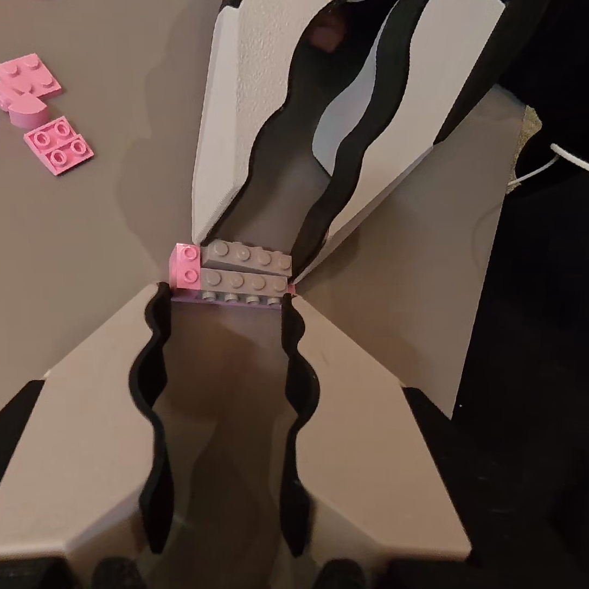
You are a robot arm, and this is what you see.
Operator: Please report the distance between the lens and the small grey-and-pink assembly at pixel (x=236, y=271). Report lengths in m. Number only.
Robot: 0.151
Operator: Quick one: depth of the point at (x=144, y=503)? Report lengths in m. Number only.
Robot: 0.064
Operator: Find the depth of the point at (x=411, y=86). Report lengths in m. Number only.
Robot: 0.145
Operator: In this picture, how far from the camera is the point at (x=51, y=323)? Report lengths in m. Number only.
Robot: 0.129
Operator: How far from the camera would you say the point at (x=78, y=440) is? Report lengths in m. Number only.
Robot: 0.073
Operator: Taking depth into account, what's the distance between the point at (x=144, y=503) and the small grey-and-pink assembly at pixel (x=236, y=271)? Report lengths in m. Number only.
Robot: 0.096
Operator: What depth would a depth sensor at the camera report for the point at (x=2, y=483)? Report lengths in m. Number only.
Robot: 0.063
